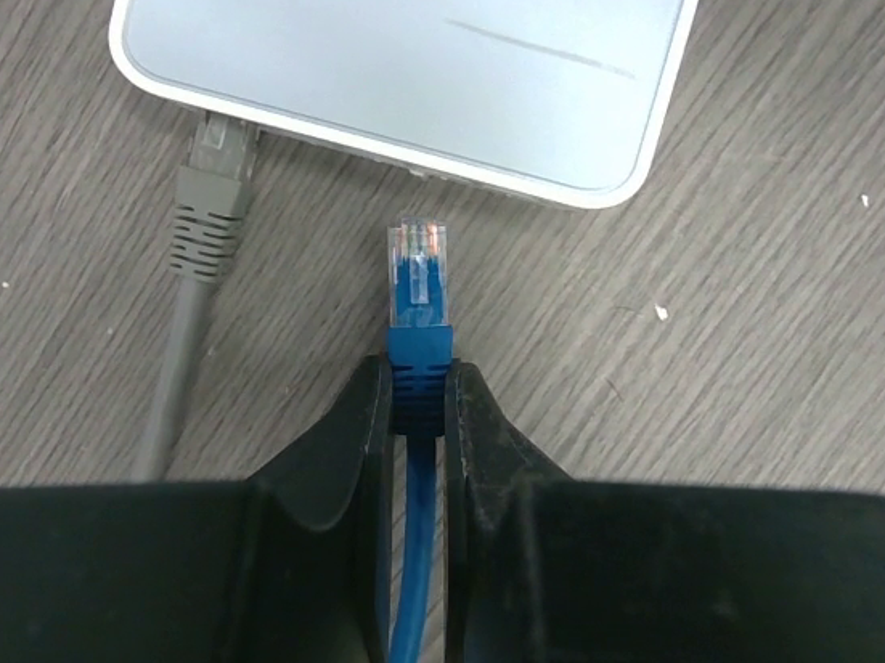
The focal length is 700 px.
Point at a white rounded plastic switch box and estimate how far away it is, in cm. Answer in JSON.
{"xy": [453, 45], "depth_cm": 12.5}
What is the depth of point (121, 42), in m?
0.127
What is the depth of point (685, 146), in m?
0.148
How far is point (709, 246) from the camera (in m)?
0.150
